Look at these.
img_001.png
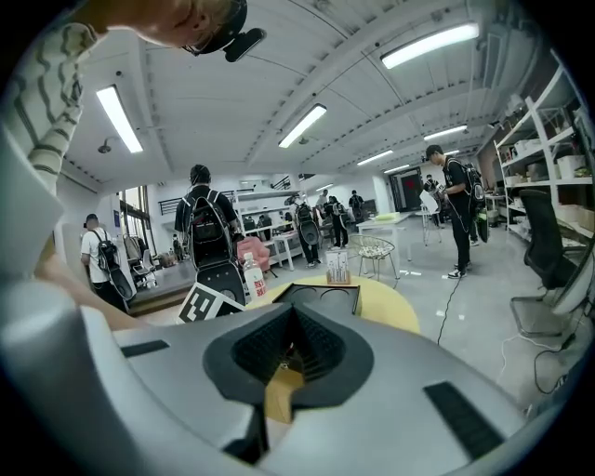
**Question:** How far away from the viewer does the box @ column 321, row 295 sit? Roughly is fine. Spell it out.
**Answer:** forty centimetres

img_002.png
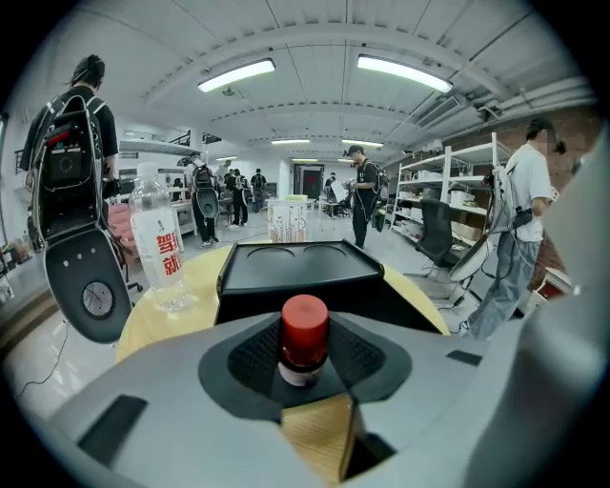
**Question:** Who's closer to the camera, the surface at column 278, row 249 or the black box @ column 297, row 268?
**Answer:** the black box @ column 297, row 268

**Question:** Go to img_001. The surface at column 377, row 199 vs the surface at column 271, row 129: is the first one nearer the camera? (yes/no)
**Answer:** no

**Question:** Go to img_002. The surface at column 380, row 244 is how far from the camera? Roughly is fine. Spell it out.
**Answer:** two hundred eighty-two centimetres

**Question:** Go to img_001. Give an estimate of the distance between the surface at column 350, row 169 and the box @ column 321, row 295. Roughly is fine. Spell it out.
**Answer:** five hundred thirty centimetres

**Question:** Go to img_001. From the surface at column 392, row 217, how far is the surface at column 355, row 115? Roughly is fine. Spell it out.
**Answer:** two hundred twenty centimetres

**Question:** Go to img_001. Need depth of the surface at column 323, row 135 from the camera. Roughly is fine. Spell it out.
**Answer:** two hundred eighty-seven centimetres

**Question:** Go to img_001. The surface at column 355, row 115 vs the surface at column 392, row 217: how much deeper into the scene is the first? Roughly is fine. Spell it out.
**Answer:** forty-four centimetres

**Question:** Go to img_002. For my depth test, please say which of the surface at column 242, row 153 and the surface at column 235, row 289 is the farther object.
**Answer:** the surface at column 242, row 153

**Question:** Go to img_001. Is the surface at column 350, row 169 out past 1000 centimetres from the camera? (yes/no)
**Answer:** no

